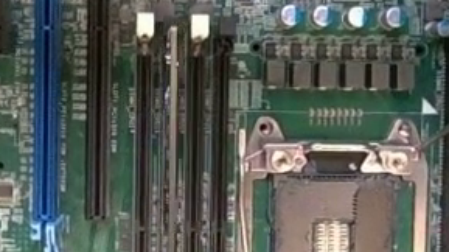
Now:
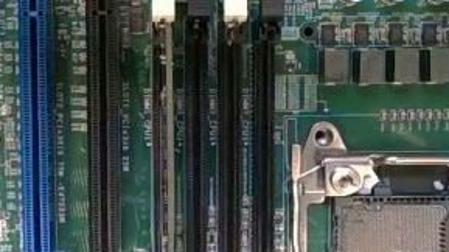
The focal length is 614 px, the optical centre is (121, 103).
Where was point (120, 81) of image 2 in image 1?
[111, 81]
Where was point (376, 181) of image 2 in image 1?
[305, 162]
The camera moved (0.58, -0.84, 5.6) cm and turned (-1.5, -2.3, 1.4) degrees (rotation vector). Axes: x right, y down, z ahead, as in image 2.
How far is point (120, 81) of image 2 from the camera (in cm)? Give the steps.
Same point in image 1: (111, 81)
Lens distortion: small
Without the rotation = (111, 81) rotated by (1.5, 2.3, -1.4) degrees = (135, 65)
Shift in y = 65 - 81 = -16 px
Pixels from centre = 65 - 103 = -38 px
Depth = (focal length * move down - pixels from centre * move ahead) / shift = (614 * (-0.84) - (-38) * 5.6) / (-16) = (-515.76 - (-212.8)) / (-16) = -302.96 / (-16) = 18.9 cm
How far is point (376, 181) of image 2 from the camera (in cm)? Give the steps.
Same point in image 1: (305, 162)
Lens distortion: small
Without the rotation = (305, 162) rotated by (1.5, 2.3, -1.4) degrees = (333, 142)
Shift in x = 333 - 376 = -43 px
Pixels from centre = 333 - 121 = 212 px
Depth = (focal length * move right - pixels from centre * move ahead) / shift = (614 * 0.58 - 212 * 5.6) / (-43) = (356.12 - 1187.2) / (-43) = -831.08 / (-43) = 19.3 cm
